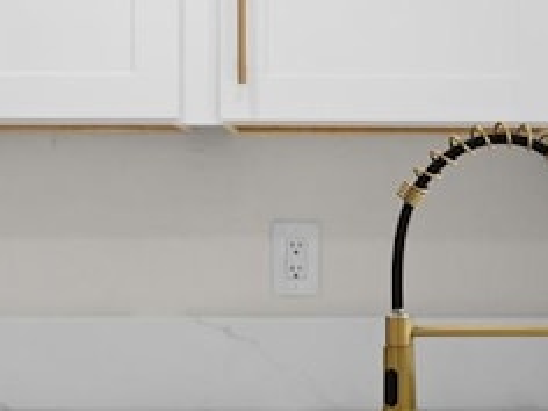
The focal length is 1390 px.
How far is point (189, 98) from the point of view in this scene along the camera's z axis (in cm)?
208

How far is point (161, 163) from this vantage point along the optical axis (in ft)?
7.86

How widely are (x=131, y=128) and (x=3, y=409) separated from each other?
1.78ft

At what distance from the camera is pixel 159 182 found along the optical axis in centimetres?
239

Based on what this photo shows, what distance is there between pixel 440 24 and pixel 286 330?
60 centimetres

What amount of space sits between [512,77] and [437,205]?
372 mm

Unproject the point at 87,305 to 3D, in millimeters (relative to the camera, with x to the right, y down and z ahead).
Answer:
(-316, 170, 2396)

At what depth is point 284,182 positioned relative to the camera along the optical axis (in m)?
2.38

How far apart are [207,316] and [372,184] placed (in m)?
0.36

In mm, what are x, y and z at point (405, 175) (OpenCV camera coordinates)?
(222, -51, 2350)

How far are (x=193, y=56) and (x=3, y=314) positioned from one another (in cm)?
62

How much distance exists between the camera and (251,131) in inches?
86.8

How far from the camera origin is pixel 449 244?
7.77ft

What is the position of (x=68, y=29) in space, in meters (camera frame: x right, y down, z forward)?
(-0.30, -0.26, 2.09)

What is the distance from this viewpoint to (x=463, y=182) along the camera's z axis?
2.37 m

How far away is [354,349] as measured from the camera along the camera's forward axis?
92.0 inches

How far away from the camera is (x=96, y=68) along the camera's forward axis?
2083mm

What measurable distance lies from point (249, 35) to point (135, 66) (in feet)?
0.57
